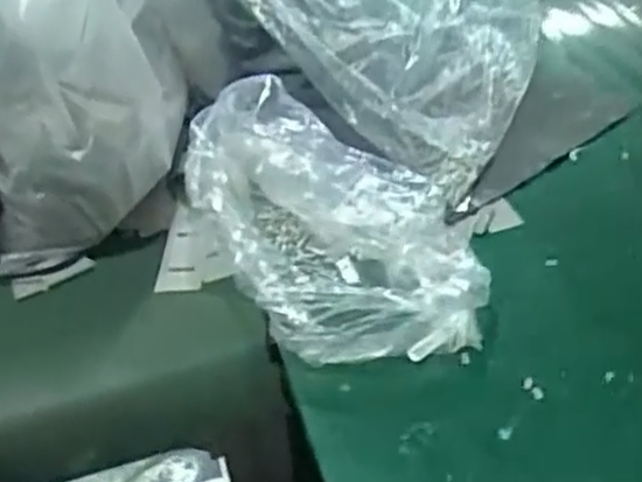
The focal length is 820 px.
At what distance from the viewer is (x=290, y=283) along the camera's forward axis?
1.383 feet

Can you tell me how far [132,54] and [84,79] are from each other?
0.031 meters

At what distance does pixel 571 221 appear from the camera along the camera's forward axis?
0.486 m

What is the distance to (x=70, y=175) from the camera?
1.440ft

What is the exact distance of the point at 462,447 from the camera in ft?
1.207

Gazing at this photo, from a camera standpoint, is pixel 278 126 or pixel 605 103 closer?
pixel 278 126

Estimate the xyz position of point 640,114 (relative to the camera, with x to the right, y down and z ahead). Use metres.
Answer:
(0.219, -0.086, 0.556)

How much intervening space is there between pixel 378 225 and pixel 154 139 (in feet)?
0.473

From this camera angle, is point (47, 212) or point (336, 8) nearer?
point (47, 212)

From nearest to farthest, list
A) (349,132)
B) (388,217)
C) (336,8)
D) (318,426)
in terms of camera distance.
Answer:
(318,426) < (388,217) < (349,132) < (336,8)

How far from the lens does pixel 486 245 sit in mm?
463

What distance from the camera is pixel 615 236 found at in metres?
0.471

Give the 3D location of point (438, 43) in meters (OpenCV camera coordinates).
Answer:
(0.087, -0.146, 0.602)

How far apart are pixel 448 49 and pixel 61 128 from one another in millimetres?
312

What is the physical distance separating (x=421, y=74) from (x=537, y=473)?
315mm

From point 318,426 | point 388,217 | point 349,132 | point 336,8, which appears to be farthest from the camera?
point 336,8

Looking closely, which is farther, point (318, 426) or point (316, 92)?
point (316, 92)

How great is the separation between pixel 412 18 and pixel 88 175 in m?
0.263

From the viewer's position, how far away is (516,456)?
36.5 centimetres

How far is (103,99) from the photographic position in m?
0.466

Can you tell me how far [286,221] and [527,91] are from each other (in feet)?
0.712

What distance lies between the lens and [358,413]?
386mm

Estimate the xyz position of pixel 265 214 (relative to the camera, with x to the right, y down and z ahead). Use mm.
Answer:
(-33, -16, 481)
